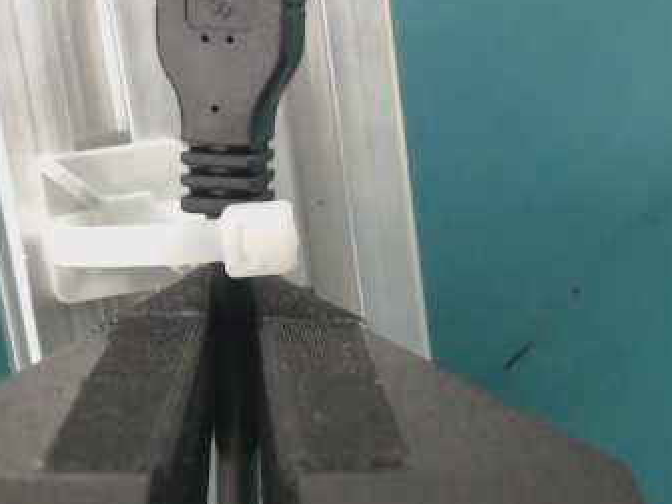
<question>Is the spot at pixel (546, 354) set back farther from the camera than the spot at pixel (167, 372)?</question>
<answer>Yes</answer>
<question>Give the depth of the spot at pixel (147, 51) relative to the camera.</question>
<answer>17.9 cm</answer>
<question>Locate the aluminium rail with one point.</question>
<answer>(37, 23)</answer>
